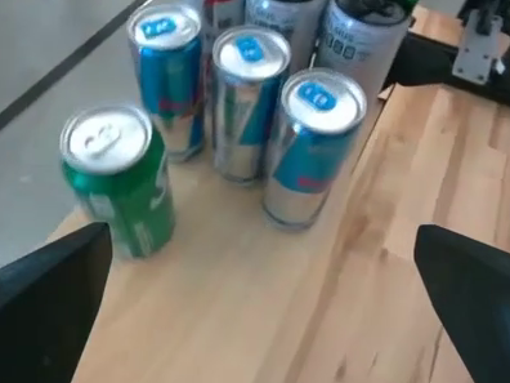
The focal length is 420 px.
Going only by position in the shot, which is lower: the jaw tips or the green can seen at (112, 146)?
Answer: the jaw tips
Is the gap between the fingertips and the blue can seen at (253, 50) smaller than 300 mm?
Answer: yes
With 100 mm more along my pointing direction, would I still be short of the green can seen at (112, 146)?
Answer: yes
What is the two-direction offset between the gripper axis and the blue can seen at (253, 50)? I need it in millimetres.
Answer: 7 mm to the right / 34 mm up
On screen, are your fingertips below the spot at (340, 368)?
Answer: no
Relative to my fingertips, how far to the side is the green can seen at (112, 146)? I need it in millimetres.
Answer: 78 mm to the left
